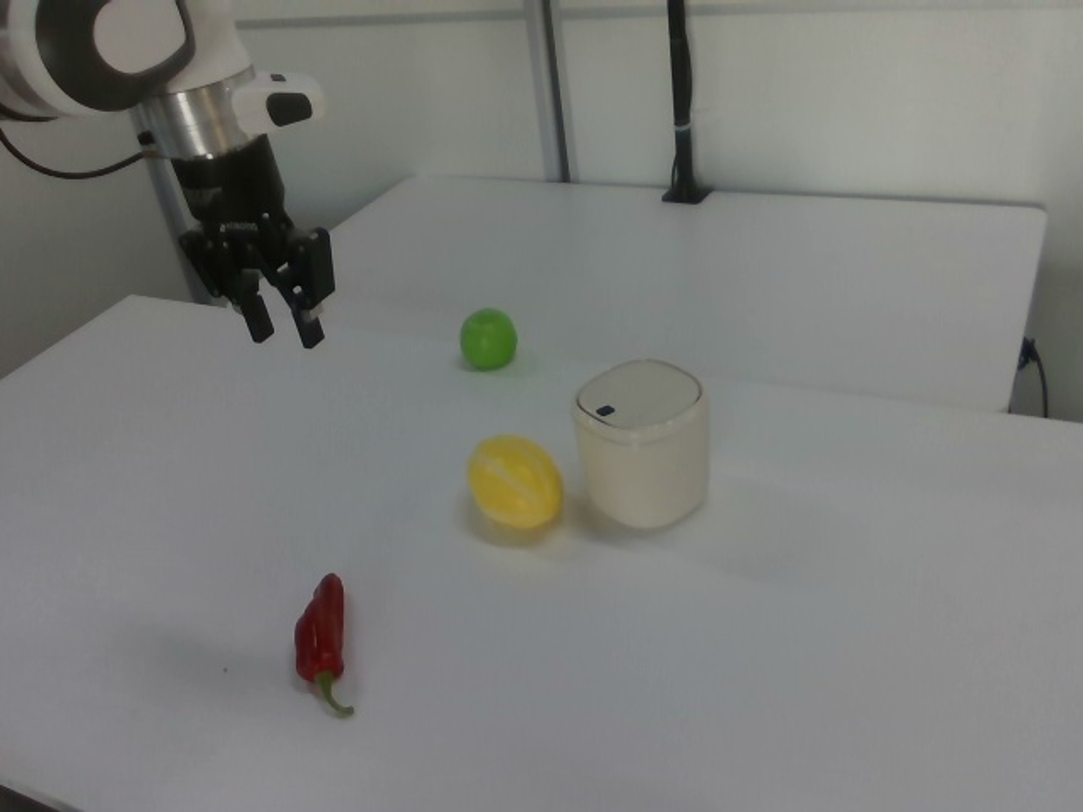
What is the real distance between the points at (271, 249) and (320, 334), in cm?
8.5
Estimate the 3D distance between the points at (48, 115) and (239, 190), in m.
0.139
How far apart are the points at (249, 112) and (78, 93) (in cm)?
13.3
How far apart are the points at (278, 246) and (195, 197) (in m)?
0.071
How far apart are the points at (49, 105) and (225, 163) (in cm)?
13.5
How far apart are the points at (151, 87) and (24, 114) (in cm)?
8.8
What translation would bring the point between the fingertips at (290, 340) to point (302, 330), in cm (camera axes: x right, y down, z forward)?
1.7, -0.6, -3.1
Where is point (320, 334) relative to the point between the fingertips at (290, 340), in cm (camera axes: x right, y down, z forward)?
3.1, -0.4, -2.2
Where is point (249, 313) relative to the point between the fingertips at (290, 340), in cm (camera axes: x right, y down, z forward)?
-3.2, -2.2, -1.0
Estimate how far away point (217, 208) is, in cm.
77.8
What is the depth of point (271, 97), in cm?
75.4
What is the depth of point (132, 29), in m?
0.648
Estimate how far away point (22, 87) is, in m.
0.648
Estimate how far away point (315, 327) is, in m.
0.854
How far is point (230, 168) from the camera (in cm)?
76.4
